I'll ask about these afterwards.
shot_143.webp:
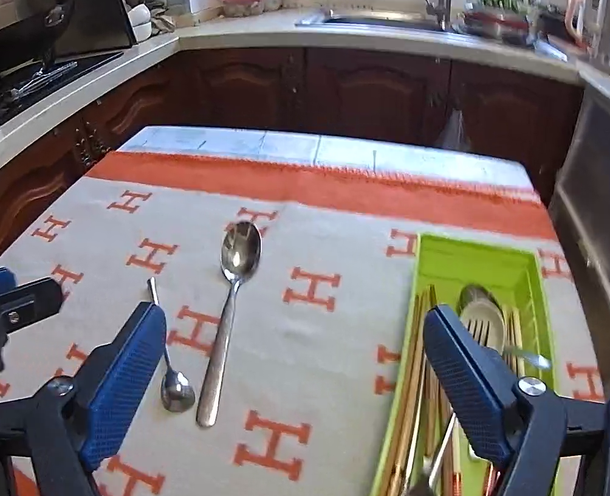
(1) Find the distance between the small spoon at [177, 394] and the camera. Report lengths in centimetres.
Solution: 25.5
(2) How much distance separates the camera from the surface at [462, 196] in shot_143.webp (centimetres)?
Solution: 44.4
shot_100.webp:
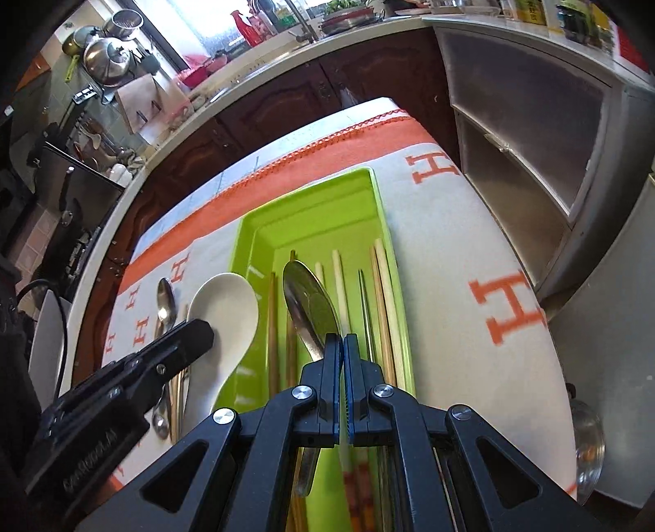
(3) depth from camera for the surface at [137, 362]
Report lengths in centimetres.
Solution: 7.1
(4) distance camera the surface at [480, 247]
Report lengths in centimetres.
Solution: 15.6
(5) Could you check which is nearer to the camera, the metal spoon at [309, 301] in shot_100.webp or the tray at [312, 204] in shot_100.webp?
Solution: metal spoon
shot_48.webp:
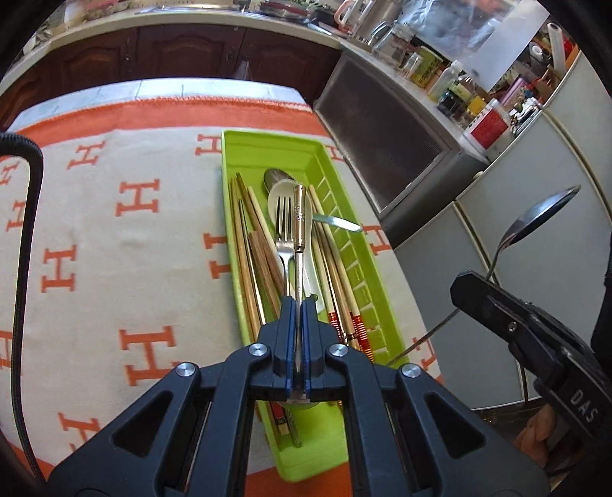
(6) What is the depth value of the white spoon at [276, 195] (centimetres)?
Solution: 21.8
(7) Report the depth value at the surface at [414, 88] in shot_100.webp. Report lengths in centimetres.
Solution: 61.5
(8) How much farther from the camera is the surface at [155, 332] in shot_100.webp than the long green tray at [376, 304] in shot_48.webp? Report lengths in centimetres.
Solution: 7.8
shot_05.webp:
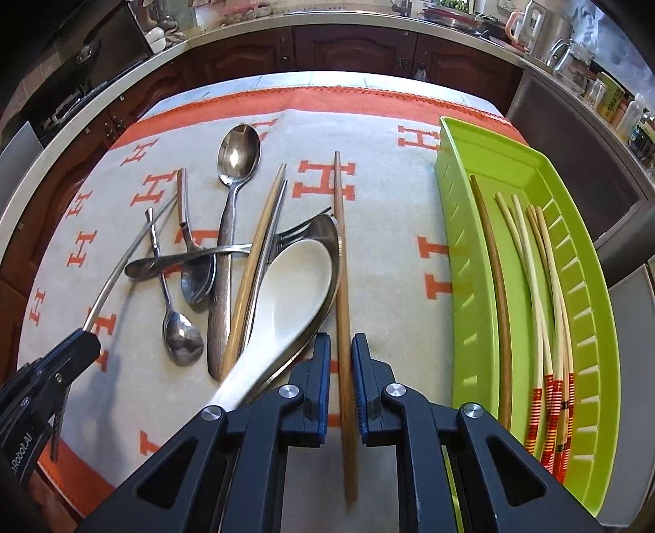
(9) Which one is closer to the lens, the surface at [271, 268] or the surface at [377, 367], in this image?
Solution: surface at [377, 367]
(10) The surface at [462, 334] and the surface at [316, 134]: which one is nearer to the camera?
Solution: surface at [462, 334]
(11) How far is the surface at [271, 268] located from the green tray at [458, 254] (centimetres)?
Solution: 10.6
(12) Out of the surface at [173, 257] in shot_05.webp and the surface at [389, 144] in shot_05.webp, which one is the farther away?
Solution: surface at [389, 144] in shot_05.webp
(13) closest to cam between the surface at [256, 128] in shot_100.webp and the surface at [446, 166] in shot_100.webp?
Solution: surface at [446, 166] in shot_100.webp
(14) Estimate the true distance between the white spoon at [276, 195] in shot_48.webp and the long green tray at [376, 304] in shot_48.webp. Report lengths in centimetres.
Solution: 13.4
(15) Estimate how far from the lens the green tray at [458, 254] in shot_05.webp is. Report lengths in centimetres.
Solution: 13.5
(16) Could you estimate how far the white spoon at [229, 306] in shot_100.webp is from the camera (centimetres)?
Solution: 12.8
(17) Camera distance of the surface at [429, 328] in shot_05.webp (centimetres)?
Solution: 13.3
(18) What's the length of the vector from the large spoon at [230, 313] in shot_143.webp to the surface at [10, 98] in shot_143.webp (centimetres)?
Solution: 62.3
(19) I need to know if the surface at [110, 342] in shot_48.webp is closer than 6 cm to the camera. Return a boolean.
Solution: False
